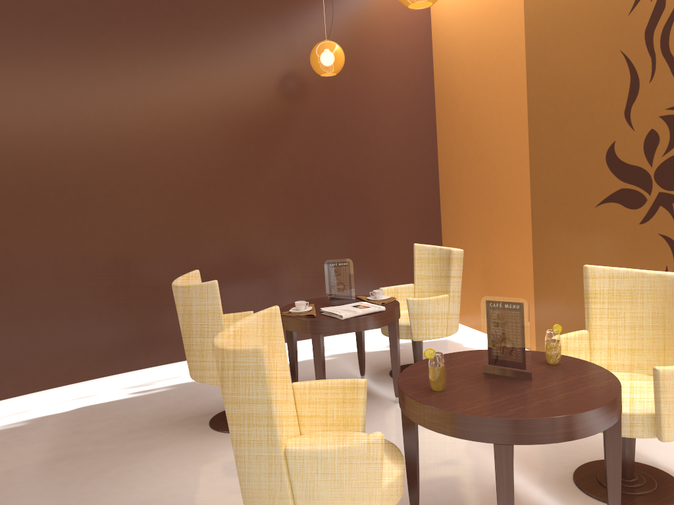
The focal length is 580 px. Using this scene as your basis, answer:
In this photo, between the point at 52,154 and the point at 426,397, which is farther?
the point at 52,154

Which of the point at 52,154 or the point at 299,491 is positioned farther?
the point at 52,154

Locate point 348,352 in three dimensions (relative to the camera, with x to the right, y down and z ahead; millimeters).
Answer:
(108, 937, 5485)

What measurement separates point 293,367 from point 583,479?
2.17m

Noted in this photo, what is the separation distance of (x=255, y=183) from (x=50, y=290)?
76.1 inches

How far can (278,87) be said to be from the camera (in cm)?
540

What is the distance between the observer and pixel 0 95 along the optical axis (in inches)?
171

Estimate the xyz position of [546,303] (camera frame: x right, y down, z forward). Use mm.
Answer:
(1626, 396, 4529)

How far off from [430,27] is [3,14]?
12.4 ft

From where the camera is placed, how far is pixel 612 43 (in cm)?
366

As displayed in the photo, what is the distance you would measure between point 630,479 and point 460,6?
13.8ft

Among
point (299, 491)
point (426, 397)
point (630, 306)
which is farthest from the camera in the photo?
point (630, 306)

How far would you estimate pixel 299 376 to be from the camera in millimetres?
4843

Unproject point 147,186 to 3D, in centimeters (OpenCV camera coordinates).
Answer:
(-161, -56, 496)

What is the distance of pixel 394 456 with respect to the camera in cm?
223

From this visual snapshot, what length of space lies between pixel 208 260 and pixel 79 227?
110 cm

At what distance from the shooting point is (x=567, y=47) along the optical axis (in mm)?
4048

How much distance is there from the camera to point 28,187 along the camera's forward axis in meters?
4.48

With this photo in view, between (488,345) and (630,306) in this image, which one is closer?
(488,345)

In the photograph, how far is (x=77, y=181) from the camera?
4677 mm

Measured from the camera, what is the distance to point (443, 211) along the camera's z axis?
5980mm

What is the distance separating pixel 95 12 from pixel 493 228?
148 inches

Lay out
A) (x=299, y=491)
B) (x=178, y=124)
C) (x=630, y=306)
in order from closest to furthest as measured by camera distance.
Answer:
(x=299, y=491), (x=630, y=306), (x=178, y=124)
